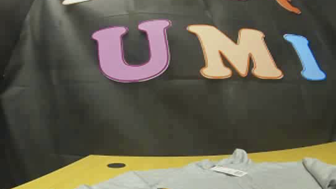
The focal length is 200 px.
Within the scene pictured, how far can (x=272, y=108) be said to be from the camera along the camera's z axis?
0.738 m

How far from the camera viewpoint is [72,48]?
71.3cm

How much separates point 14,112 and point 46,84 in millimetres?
190

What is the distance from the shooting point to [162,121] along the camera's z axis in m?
0.715

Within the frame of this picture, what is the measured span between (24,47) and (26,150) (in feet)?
1.697

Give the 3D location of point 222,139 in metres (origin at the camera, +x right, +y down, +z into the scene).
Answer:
(0.216, 0.183, 0.726)

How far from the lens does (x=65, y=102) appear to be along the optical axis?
0.696 m

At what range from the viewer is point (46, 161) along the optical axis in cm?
62.8

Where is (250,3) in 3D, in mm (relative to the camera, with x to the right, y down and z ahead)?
(451, -522, 842)

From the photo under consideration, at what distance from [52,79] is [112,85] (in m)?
0.263

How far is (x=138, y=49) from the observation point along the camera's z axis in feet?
2.388

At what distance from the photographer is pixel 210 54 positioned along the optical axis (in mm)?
746

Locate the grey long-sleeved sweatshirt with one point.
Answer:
[183, 188]

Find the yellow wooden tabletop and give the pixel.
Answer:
(83, 167)

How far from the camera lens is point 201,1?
0.805 meters

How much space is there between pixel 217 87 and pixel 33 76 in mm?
736
